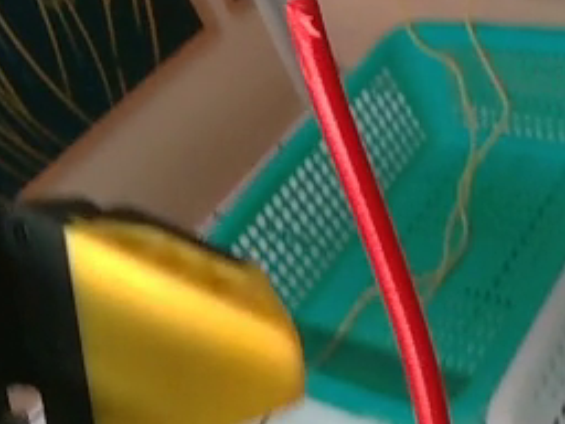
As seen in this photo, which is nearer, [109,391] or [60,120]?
[109,391]

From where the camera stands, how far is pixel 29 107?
0.783 metres

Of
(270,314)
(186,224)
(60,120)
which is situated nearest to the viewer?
(270,314)

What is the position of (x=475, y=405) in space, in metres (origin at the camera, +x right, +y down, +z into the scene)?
(0.103, 0.104, 0.454)

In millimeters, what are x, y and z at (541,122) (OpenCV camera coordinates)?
(217, -75, 710)

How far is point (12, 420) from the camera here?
8.55 inches

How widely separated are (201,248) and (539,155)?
0.569 metres

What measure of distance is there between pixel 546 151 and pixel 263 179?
239 millimetres

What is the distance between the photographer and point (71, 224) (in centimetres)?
19.6

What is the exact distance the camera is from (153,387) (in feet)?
0.621

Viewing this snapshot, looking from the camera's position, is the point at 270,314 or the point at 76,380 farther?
the point at 76,380

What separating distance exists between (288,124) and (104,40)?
0.242 m

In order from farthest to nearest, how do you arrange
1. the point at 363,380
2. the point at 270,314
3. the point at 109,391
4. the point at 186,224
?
1. the point at 186,224
2. the point at 363,380
3. the point at 109,391
4. the point at 270,314

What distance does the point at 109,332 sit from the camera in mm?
193

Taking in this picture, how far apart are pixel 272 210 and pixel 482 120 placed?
0.689 ft

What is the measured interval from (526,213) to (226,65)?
0.374m

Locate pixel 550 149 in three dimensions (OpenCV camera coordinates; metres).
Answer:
(0.224, -0.053, 0.710)

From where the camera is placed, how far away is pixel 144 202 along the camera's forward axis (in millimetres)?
877

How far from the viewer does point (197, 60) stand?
891 mm

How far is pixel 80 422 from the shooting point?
0.667 ft

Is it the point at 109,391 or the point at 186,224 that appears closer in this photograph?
the point at 109,391

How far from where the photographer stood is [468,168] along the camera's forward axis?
738 millimetres

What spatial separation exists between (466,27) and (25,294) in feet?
1.862
